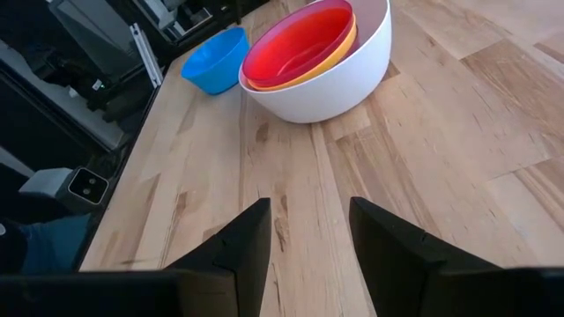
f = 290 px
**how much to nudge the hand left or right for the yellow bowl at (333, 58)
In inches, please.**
Right 1.2 inches

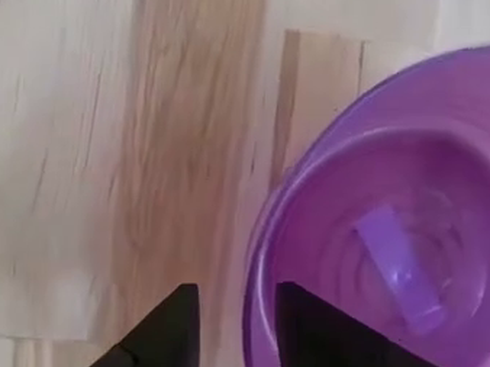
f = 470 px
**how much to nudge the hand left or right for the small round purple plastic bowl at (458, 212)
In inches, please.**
Right 2.8 inches

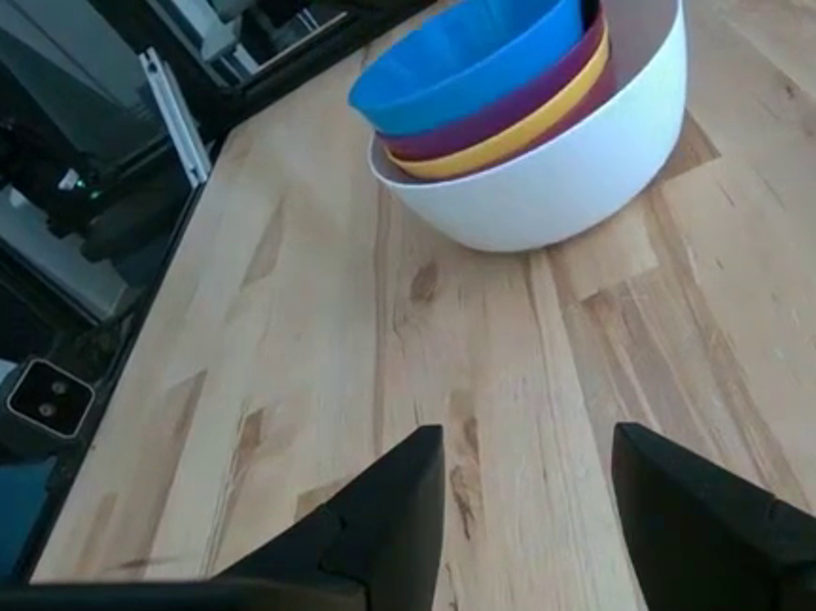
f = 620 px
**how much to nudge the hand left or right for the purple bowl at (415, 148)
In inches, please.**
Left 1.4 inches

